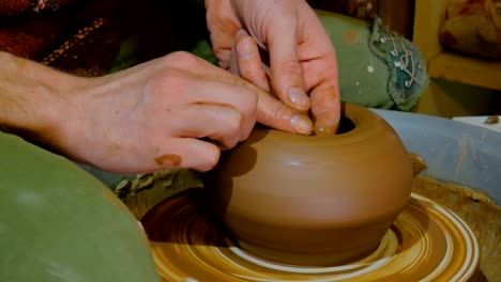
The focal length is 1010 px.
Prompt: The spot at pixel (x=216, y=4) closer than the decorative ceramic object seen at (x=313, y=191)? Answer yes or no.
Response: no

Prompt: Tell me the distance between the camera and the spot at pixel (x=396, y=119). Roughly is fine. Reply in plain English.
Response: Estimated at 96cm.

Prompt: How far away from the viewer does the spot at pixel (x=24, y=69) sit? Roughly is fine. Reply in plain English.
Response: I'd estimate 71cm.

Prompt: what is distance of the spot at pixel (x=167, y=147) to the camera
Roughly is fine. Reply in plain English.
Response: About 69cm.

